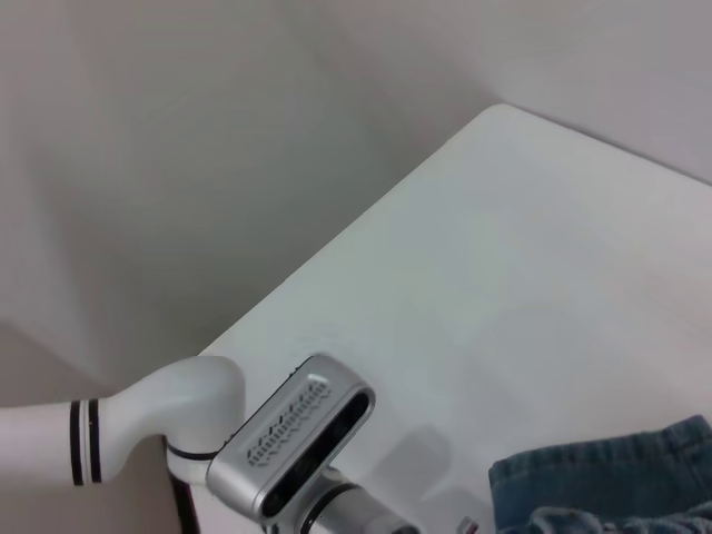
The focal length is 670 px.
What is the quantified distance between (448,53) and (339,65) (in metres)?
0.349

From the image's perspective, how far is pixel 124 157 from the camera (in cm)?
113.6

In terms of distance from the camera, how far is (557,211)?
2.320 ft

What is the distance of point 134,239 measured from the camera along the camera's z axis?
49.59 inches

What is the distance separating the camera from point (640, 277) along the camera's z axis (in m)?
0.596

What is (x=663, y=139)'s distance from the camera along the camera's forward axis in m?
0.616

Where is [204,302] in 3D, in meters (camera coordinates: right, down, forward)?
(-0.340, 0.071, 1.439)

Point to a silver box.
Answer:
(295,434)

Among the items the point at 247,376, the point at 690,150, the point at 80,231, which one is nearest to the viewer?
the point at 690,150

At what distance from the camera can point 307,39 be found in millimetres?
1132

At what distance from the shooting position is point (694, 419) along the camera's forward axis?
48.7 centimetres

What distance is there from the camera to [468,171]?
0.841 metres

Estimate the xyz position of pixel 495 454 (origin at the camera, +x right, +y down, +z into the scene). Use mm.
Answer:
(110, 155, 563)

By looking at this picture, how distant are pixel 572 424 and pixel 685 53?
29.2 cm

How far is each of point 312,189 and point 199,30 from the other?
0.395 m

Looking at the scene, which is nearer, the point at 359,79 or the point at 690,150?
the point at 690,150

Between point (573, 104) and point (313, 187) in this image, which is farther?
point (313, 187)

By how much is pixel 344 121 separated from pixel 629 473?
91.8cm
